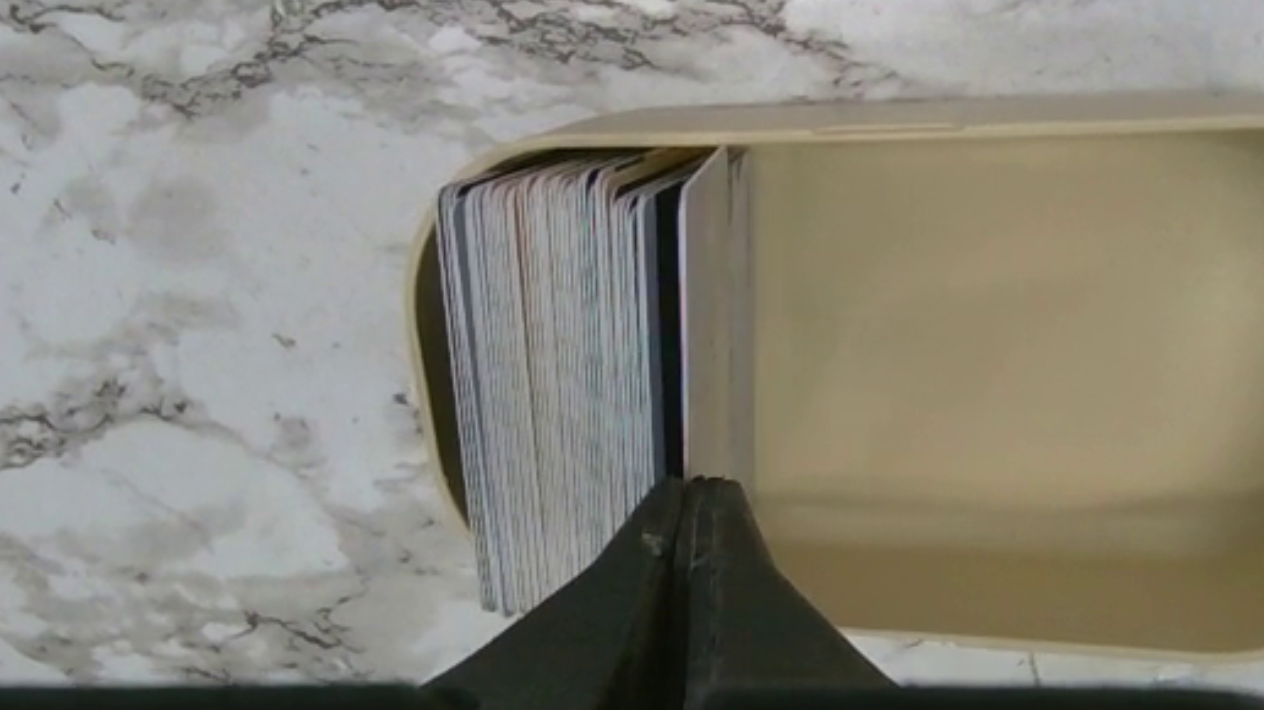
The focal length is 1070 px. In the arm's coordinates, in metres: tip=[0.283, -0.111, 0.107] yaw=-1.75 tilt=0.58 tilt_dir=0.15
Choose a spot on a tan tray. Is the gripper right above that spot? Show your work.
Tan tray: pixel (1118, 307)
Spot straight below the gripper: (790, 319)
Gap right in the picture ~ 0.069 m
Gap up in the picture ~ 0.006 m
Picture right, in the arm's axes = (cos(yaw), sin(yaw)) = (cos(-1.75), sin(-1.75)) = (-0.178, -0.984)
Picture up, in the arm's axes = (-sin(yaw), cos(yaw)) = (0.984, -0.178)
Move = gap right * picture right + gap up * picture up = 0.069 * (-0.178, -0.984) + 0.006 * (0.984, -0.178) = (-0.006, -0.069) m
Goal = tip + move = (0.283, -0.111) + (-0.006, -0.069) = (0.277, -0.180) m
Distance to move = sqrt((-0.006)**2 + (-0.069)**2) = 0.069 m
Lined up (within 0.02 m)? 0.069 >= 0.02, so no
